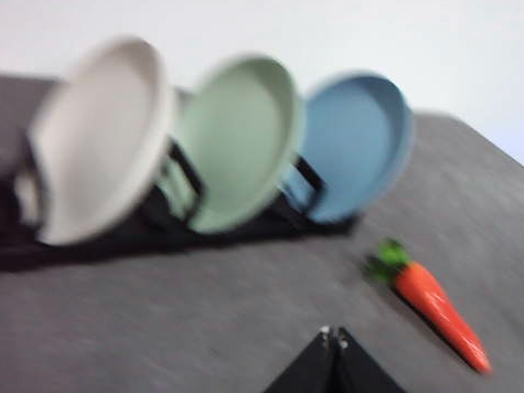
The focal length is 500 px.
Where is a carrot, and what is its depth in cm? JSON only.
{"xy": [409, 278], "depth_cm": 55.7}
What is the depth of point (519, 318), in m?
0.622
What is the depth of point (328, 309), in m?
0.518
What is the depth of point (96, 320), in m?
0.419
